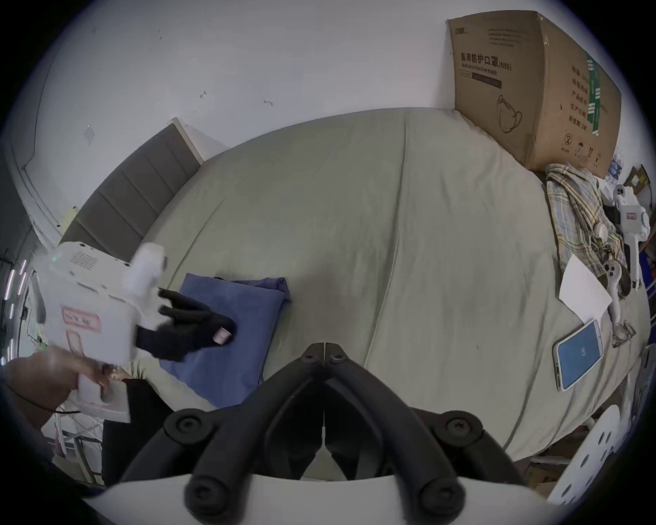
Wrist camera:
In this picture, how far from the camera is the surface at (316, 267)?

roughly 0.297 m

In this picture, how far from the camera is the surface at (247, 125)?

roughly 0.847 m

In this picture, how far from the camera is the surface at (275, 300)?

roughly 0.239 m

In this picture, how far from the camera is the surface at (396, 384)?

roughly 0.181 m

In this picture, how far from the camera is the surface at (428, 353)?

roughly 0.190 m

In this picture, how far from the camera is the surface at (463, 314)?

roughly 0.202 m

